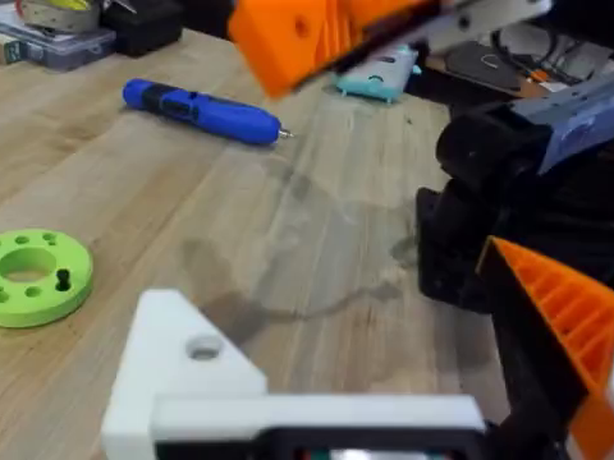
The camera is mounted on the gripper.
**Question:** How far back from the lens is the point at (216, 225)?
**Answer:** 447mm or so.

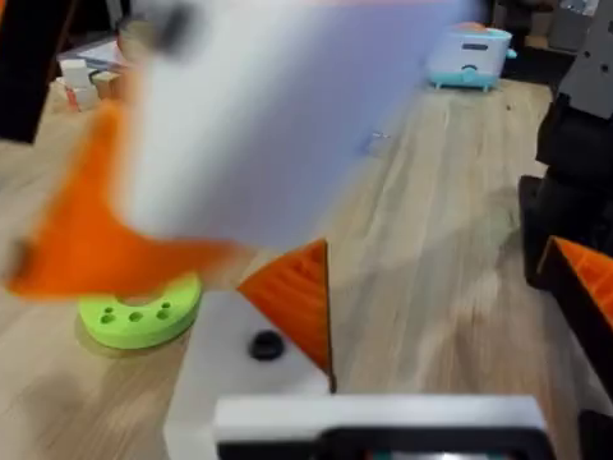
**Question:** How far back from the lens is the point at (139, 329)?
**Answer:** 336mm or so.

